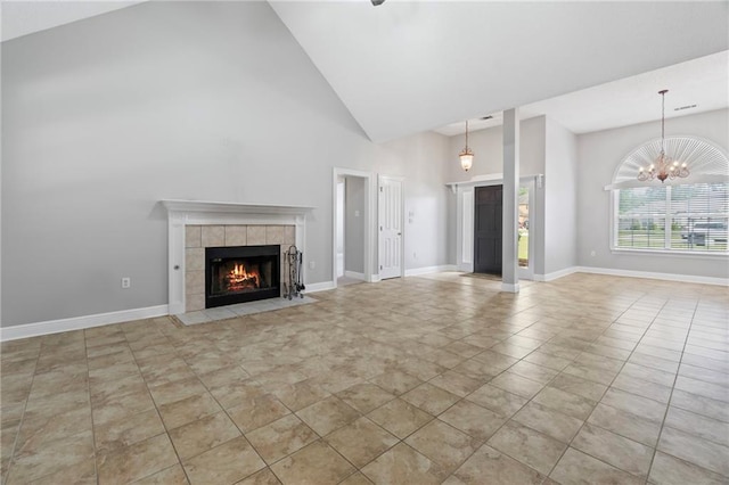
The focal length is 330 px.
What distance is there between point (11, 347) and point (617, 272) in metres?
10.1

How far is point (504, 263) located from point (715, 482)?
176 inches

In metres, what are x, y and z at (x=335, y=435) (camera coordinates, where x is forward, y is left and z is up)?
(1.74, 0.15, -1.03)

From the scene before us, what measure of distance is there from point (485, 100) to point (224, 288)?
4420mm

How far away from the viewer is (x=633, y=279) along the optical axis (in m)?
6.94

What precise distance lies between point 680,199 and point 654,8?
584cm

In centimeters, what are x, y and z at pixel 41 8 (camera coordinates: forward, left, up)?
(292, 288, 209)

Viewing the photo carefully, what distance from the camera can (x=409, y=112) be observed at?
5.16m

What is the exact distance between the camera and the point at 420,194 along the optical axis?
7543mm

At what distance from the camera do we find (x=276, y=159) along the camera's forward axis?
16.4 feet

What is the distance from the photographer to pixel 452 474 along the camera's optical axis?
1.46m

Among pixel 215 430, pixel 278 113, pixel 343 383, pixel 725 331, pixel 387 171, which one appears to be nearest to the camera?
pixel 215 430

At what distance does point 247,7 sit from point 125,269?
12.7 ft

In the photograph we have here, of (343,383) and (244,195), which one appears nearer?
(343,383)

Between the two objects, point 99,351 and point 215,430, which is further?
point 99,351

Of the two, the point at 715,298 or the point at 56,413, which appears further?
the point at 715,298

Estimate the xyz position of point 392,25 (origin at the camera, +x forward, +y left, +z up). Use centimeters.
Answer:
(413, -35, 274)

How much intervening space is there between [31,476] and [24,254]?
2791mm

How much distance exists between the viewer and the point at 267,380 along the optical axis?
2.37 metres

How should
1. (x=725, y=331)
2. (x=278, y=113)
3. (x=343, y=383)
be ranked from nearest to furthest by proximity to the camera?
(x=343, y=383), (x=725, y=331), (x=278, y=113)

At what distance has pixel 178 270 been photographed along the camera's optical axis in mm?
4133

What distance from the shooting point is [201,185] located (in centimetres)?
431

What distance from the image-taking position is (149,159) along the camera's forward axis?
3908 mm
